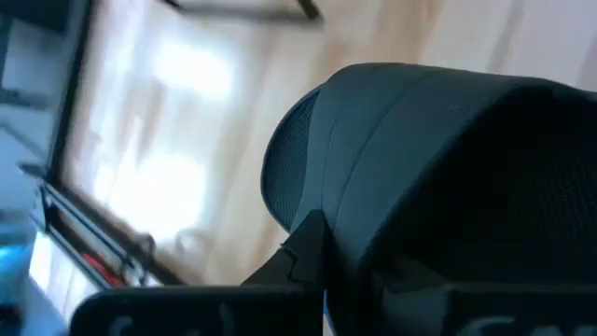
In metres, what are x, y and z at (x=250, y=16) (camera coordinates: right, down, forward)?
(-0.050, -0.153, 0.298)

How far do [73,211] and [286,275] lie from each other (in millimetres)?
484

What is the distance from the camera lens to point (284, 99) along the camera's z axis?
10.91 inches

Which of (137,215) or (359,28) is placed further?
(137,215)

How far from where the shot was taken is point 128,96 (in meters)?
0.382

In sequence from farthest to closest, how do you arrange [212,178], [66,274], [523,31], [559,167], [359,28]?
[66,274] → [212,178] → [359,28] → [523,31] → [559,167]

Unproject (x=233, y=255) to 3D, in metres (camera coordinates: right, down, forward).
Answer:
(-0.067, 0.084, 0.301)

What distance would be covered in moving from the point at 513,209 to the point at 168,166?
33.1cm

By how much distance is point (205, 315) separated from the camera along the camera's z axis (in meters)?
0.035

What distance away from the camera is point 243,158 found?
29.7cm

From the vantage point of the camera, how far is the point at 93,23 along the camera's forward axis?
16.46 inches

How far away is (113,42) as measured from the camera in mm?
397

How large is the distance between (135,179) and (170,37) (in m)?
0.176

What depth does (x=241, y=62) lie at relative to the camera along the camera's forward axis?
0.988ft

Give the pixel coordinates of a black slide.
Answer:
(439, 176)

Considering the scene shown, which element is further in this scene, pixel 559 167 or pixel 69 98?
pixel 69 98

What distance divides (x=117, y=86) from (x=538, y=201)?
0.451 m

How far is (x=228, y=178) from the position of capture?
306 millimetres
